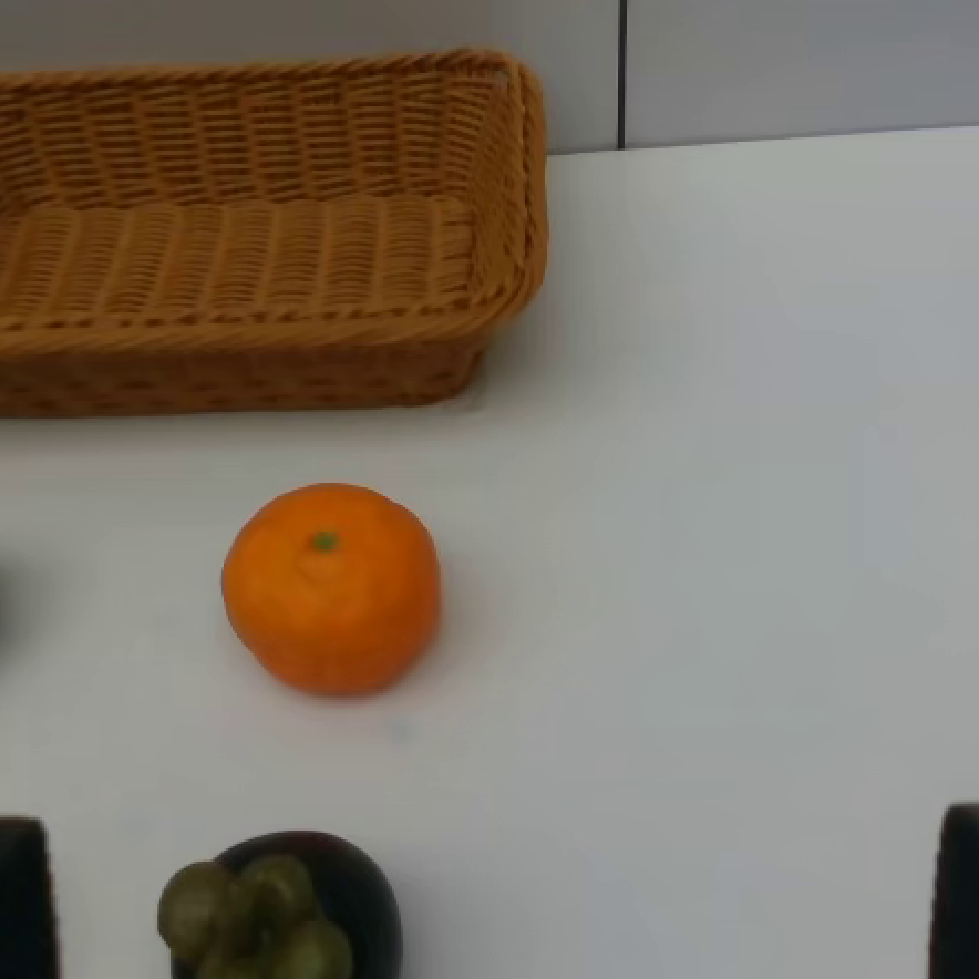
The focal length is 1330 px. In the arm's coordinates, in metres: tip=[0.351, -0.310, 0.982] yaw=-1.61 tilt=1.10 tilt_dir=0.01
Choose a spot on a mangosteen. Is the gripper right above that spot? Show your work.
Mangosteen: at (282, 942)
Going straight down, the gripper lands: below the image
Error right in the image ≈ -0.069 m
Error up in the image ≈ 0.090 m
Image right, in the arm's axes = (cos(yaw), sin(yaw)) = (cos(-1.61), sin(-1.61)) = (-0.039, -0.999)
Image up, in the arm's axes = (-sin(yaw), cos(yaw)) = (0.999, -0.039)
Move = error right × image right + error up × image up = -0.069 × (-0.039, -0.999) + 0.090 × (0.999, -0.039) = (0.093, 0.065) m
New position = tip + move = (0.351, -0.310) + (0.093, 0.065) = (0.444, -0.245) m
Length of the move = √(0.093² + 0.065²) = 0.113 m
Lined up (within 0.02 m)? 0.113 ≥ 0.02, so no
